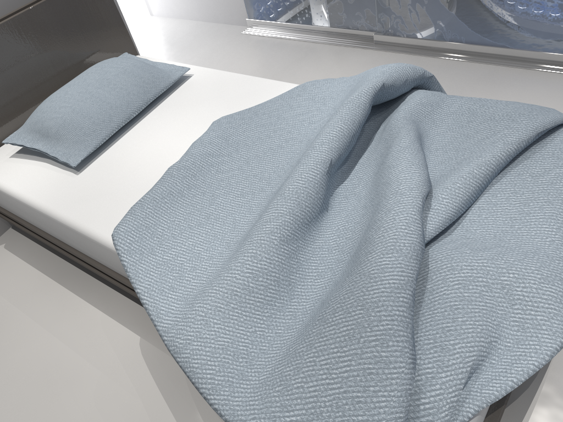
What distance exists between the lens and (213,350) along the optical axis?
110 centimetres

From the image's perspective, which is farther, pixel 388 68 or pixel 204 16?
pixel 204 16

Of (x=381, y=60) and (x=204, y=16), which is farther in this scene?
(x=204, y=16)

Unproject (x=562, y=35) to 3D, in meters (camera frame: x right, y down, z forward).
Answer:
(1.34, -0.84, 2.32)

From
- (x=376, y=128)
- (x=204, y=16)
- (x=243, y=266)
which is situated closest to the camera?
(x=243, y=266)

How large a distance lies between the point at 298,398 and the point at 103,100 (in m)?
1.48

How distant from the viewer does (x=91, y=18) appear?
231cm

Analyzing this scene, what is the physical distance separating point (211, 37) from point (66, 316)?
7.74ft

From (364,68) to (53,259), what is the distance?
1916mm

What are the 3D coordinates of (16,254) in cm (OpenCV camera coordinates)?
(-121, 20, 222)

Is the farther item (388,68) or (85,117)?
(85,117)

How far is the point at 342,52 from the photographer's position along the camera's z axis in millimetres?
2982

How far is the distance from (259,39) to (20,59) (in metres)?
1.67

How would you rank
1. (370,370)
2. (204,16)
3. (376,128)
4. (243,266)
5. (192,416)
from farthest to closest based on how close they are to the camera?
(204,16)
(376,128)
(192,416)
(243,266)
(370,370)

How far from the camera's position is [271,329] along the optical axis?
1.13 m

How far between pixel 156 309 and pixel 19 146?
48.4 inches

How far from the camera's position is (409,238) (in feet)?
3.56

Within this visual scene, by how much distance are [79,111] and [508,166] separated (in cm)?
154

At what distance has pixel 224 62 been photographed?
10.5 ft

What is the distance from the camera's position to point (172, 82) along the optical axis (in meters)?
2.12

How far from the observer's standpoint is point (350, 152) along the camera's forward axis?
5.05ft

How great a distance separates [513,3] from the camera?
2355mm

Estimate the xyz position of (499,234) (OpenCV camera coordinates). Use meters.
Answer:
(0.53, 0.06, 1.19)
